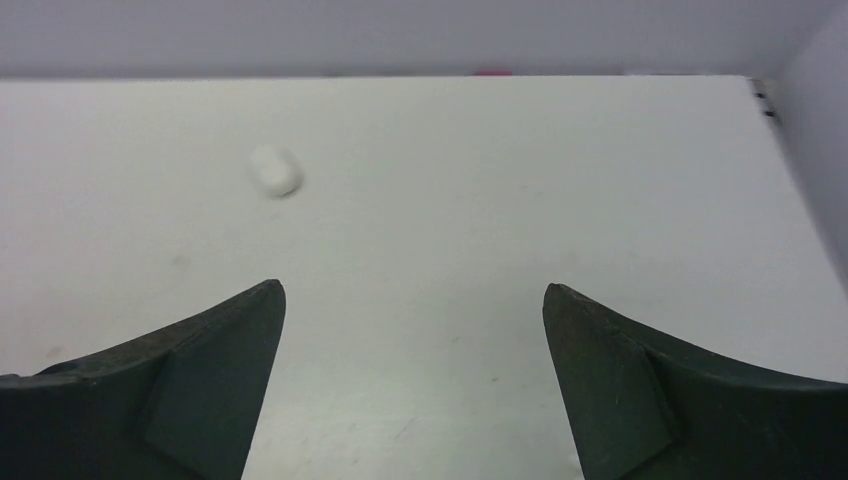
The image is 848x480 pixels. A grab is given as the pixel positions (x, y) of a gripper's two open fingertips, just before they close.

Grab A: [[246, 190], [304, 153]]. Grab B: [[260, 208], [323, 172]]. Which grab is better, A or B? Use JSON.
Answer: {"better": "A", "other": "slips"}

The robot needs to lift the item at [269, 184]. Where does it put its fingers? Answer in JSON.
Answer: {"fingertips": [[250, 183], [299, 156]]}

